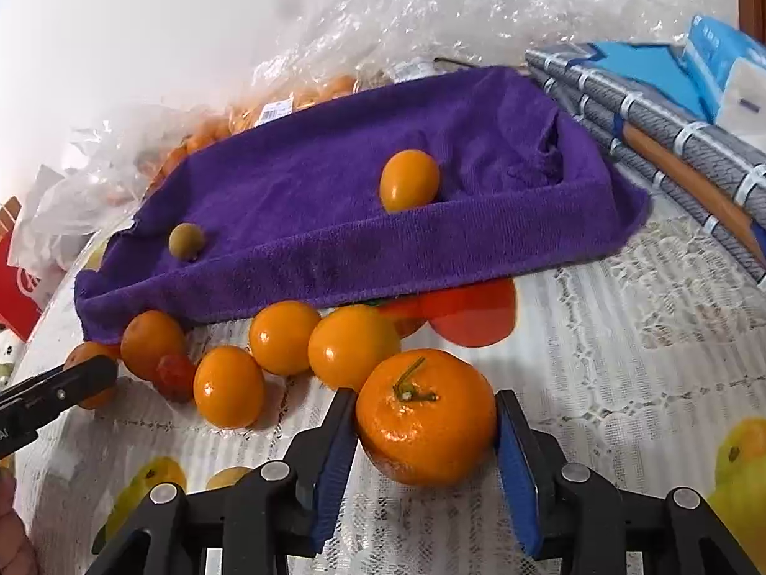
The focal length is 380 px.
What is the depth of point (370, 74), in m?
0.341
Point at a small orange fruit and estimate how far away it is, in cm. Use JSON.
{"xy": [282, 329], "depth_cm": 14.3}
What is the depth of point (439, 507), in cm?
11.1
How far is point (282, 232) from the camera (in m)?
0.228
